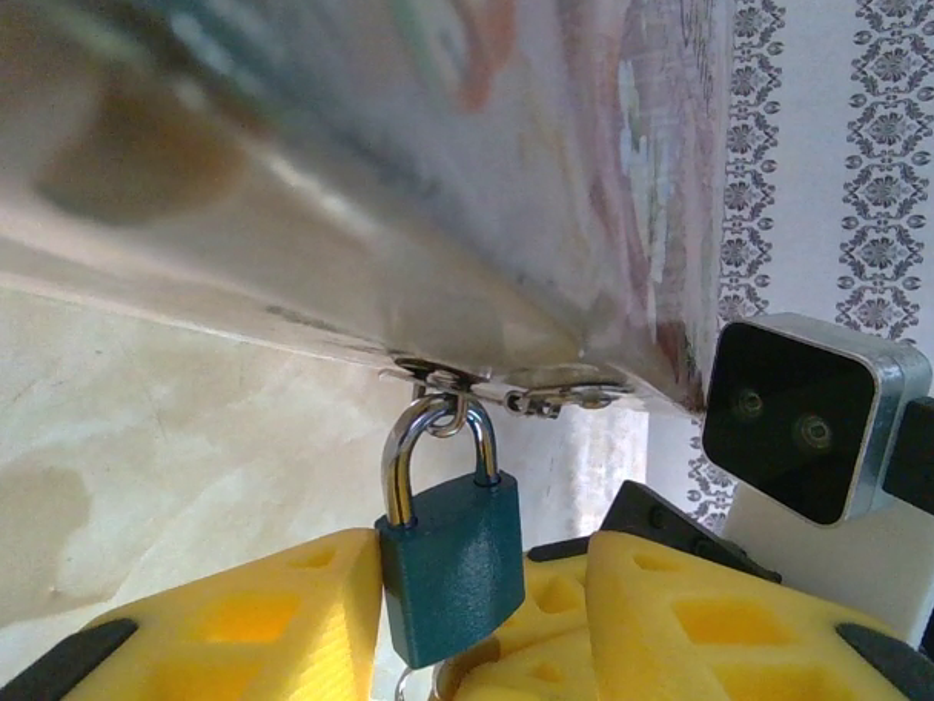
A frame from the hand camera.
In the wrist camera image, what side-to-side and up-down translation aligns the tool tip with the padlock? 0.6 cm to the left, 0.4 cm up
Camera distance of the padlock? 9.2 cm
